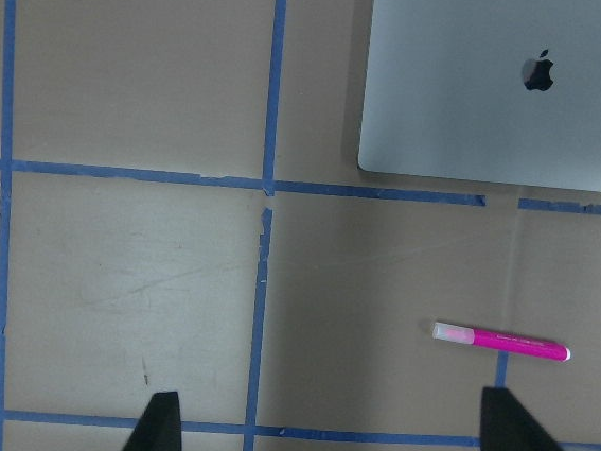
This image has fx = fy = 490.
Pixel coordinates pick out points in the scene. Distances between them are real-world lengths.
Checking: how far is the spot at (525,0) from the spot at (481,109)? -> 4.1 in
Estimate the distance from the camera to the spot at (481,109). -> 17.8 in
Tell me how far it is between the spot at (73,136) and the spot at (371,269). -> 11.8 in
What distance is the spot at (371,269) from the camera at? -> 18.5 in
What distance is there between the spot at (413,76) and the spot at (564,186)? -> 6.9 in
